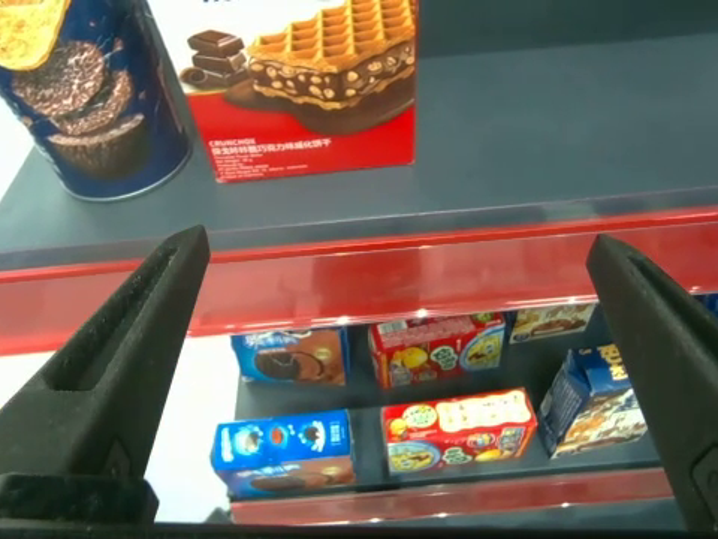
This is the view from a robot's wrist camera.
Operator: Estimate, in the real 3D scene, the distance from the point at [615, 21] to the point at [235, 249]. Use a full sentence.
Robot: distance from the point at [615, 21] to the point at [235, 249] is roughly 27.1 centimetres
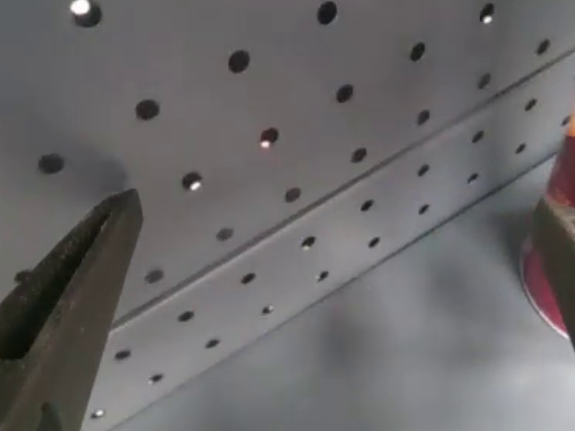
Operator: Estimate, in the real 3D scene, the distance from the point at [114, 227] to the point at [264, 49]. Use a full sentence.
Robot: distance from the point at [114, 227] to the point at [264, 49] is roughly 5.3 centimetres
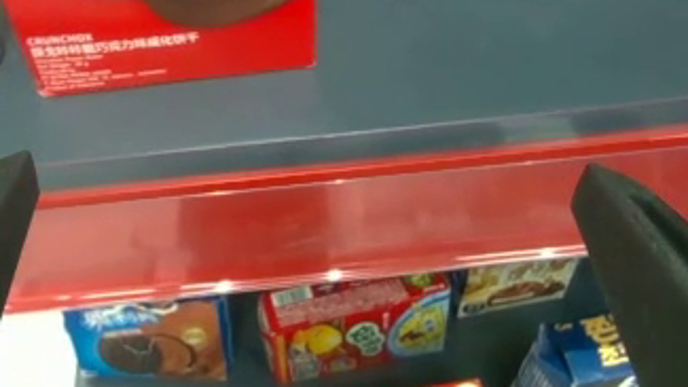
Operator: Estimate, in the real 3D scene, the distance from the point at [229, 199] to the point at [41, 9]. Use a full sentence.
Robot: distance from the point at [229, 199] to the point at [41, 9] is roughly 7.8 centimetres
